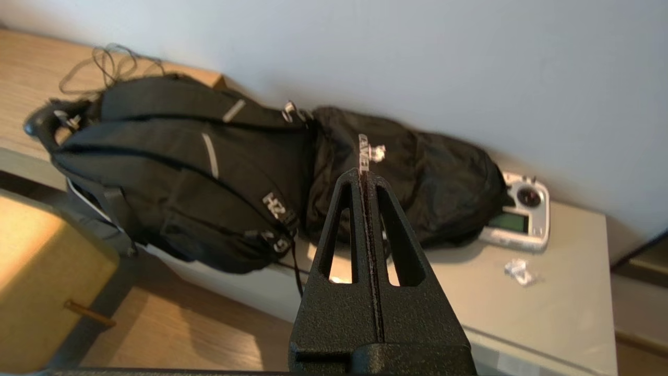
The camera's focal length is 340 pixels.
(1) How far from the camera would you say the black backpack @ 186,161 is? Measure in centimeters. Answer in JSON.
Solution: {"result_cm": 51.5}
